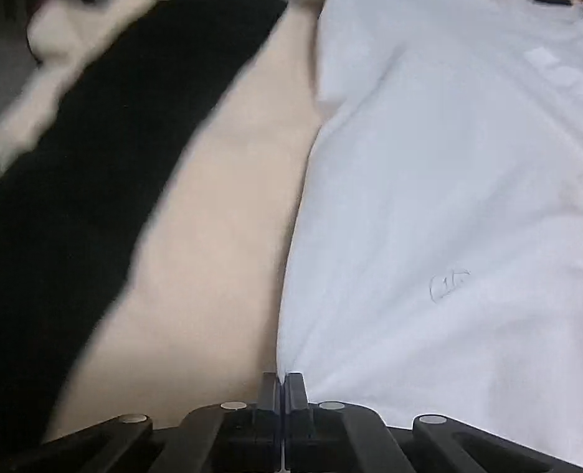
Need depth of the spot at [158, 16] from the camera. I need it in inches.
Somewhere near 10.9 inches.
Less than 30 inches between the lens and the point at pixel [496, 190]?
yes
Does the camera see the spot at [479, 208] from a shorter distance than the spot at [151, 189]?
no
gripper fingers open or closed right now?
closed, or nearly so
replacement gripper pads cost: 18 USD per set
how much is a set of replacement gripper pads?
18 USD
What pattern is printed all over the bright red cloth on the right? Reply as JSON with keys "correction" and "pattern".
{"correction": "the cloth on the right is white, not red", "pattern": "none, it looks plain apart from a small dark squiggle"}
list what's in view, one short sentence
A white cloth lies on cream and black fabric, with dark gripper fingers at the bottom edge.
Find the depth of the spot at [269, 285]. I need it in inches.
The spot at [269, 285] sits about 8.0 inches away.
